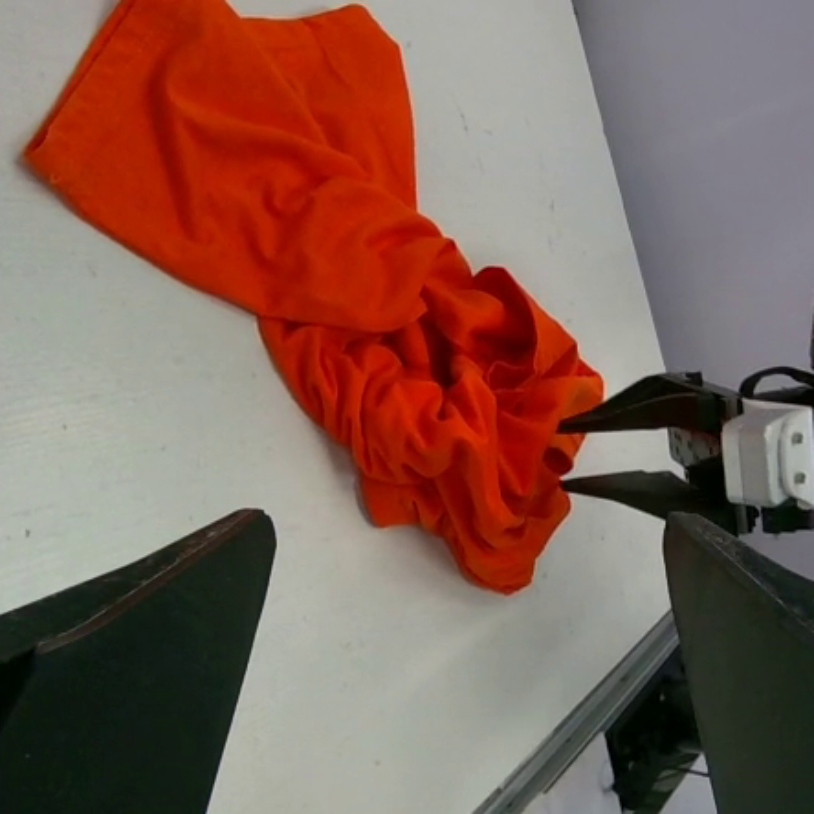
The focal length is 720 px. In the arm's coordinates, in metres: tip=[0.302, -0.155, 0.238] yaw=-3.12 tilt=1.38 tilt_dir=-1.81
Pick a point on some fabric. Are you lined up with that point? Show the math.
Fabric: pixel (237, 147)
Where the gripper would land if lowered straight down: (29, 611)
Offset right in the image ~ 0.039 m
Offset up in the image ~ 0.242 m
Image right, in the arm's axes = (cos(yaw), sin(yaw)) = (cos(-3.12), sin(-3.12)) = (-1.000, -0.022)
Image up, in the arm's axes = (-sin(yaw), cos(yaw)) = (0.022, -1.000)
Move = offset right * image right + offset up * image up = 0.039 * (-1.000, -0.022) + 0.242 * (0.022, -1.000) = (-0.034, -0.243) m
New position = tip + move = (0.302, -0.155) + (-0.034, -0.243) = (0.268, -0.398) m
Distance to move = sqrt((-0.034)**2 + (-0.243)**2) = 0.245 m
Lined up (within 0.02 m)? 0.245 >= 0.02, so no
